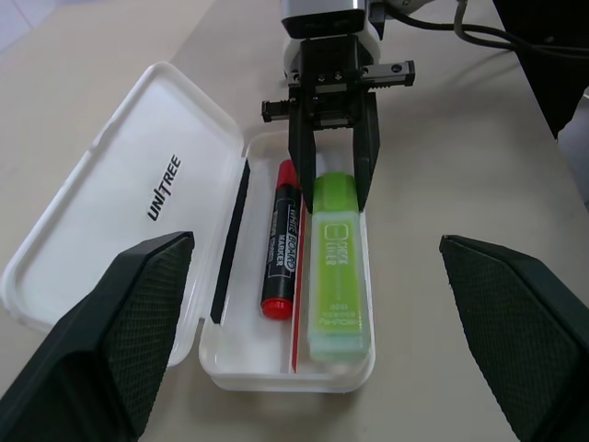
Question: Can you estimate how wide the green highlighter near (338,267) actually is?
Answer: 2.8 cm

Question: Between the green highlighter near (338,267) and the red marker near (282,239), how far is it?
Options: 8.1 cm | 4.9 cm
Answer: 4.9 cm

Question: What's the depth to the green highlighter near (338,267)?
Options: 40.6 cm | 19.1 cm
Answer: 19.1 cm

